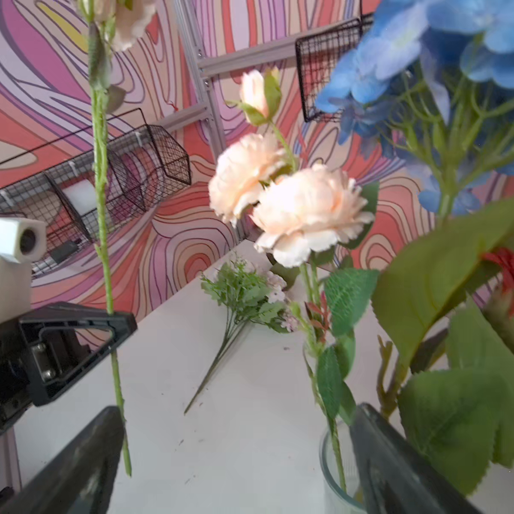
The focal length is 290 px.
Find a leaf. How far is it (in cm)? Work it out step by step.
Position in the image: (351, 284)
Edges: (331, 330), (357, 269)
Apparent size = √((357 - 331)² + (330 - 269)²) = 66 px
True size ≈ 3.9 cm
Distance from the camera = focal length · true size / apparent size = 290 · 3.9 / 66 = 17.1 cm
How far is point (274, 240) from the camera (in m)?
0.182
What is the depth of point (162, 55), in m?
0.671
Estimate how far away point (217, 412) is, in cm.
50.1
